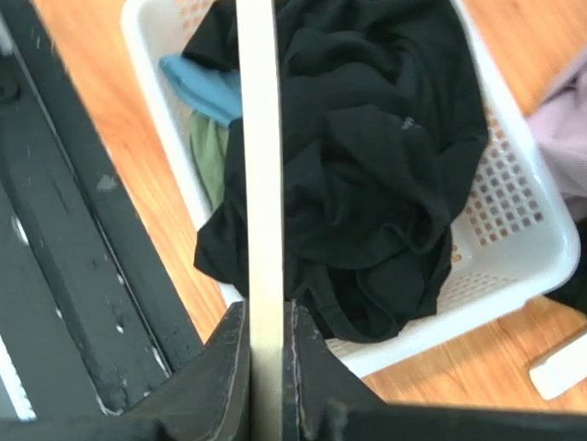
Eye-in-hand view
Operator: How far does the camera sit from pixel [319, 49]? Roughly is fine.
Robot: Somewhere near 40 cm.
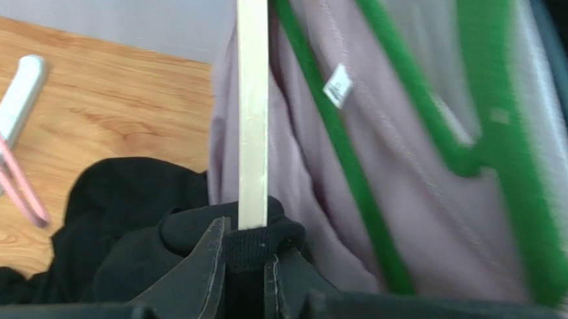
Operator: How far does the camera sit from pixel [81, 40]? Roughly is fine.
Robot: Somewhere near 62 cm.
